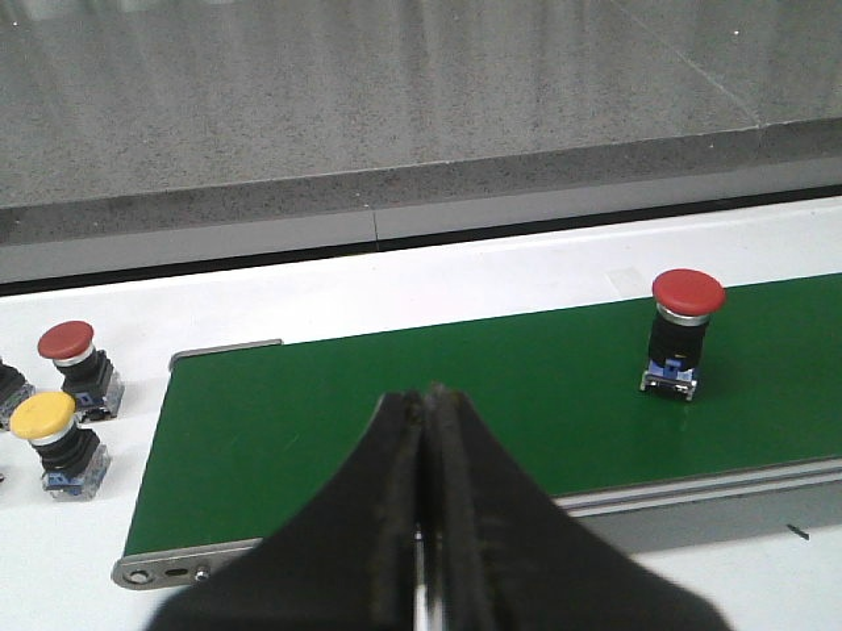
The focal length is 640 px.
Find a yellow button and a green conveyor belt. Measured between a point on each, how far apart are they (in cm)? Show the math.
Yellow button: at (45, 413), depth: about 41.4 cm
Green conveyor belt: at (258, 423), depth: about 40.7 cm
Offset in the image plane: about 13.7 cm
Depth offset = 41.4 - 40.7 = 0.7 cm
Straight-line distance = sqrt(offset in the image plane^2 + depth offset^2) = sqrt(13.7^2 + 0.7^2) = 13.7 cm
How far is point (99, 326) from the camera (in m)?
0.596
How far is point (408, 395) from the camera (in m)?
0.113
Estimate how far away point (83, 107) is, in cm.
75.9
